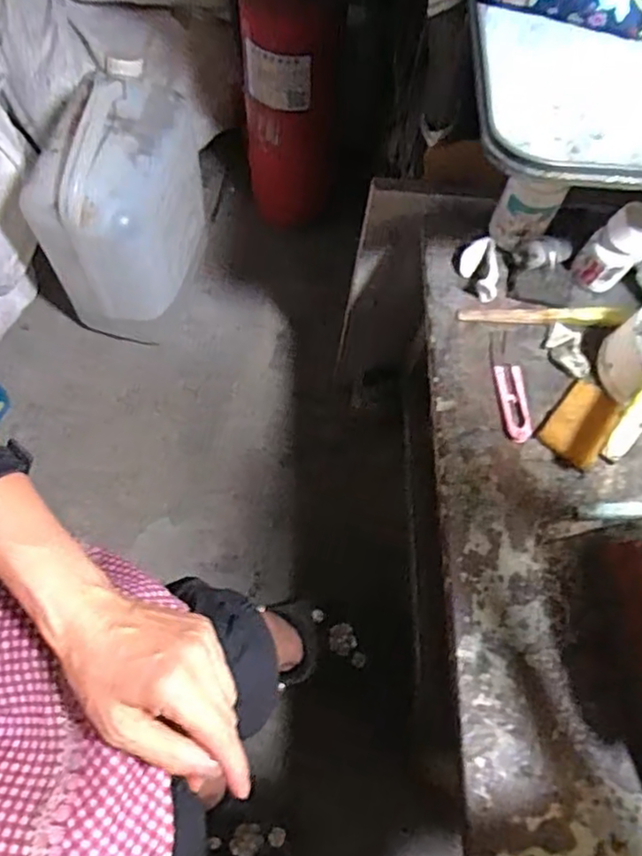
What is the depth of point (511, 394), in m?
0.540
